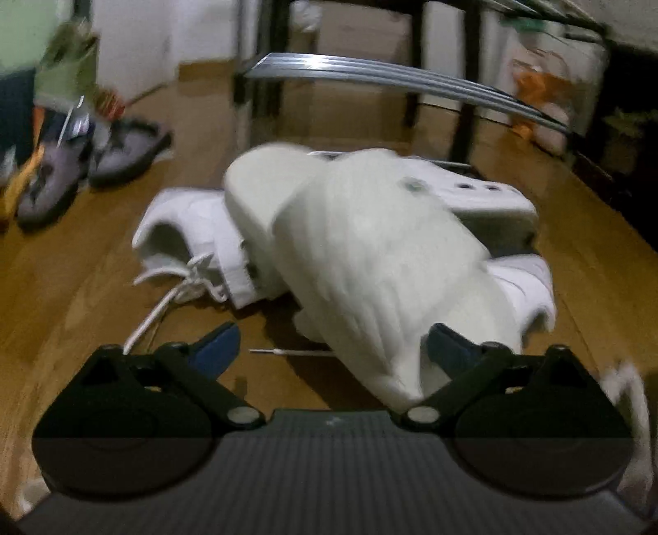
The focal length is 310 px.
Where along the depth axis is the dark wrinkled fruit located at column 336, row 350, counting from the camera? Not in the image.
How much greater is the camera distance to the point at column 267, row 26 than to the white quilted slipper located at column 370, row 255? About 24.2 cm.
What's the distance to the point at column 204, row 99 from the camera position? About 100.8 cm.
